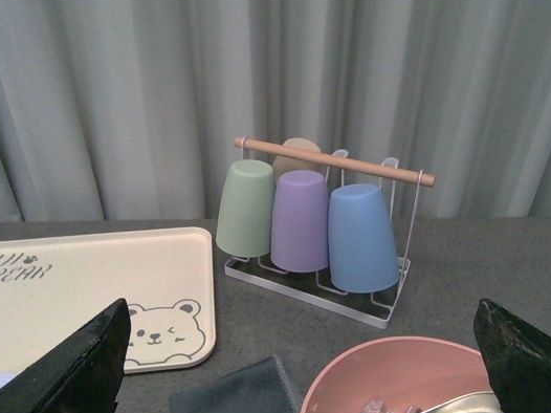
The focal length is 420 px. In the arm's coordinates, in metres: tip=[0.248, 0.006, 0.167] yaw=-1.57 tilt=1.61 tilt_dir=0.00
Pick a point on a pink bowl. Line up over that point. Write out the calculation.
Pink bowl: at (406, 393)
Where the gripper would land: below the picture
Error right in the picture ~ 0.111 m
Error up in the picture ~ 0.167 m
Picture right, in the arm's axes = (cos(yaw), sin(yaw)) = (cos(-1.57), sin(-1.57)) = (0.001, -1.000)
Picture up, in the arm's axes = (-sin(yaw), cos(yaw)) = (1.000, 0.001)
Move = error right * picture right + error up * picture up = 0.111 * (0.001, -1.000) + 0.167 * (1.000, 0.001) = (0.167, -0.111) m
Target = tip + move = (0.248, 0.006) + (0.167, -0.111) = (0.415, -0.105) m
Length of the move = sqrt(0.167**2 + (-0.111)**2) = 0.201 m
Lined up before moving (within 0.02 m)? 0.201 >= 0.02, so no
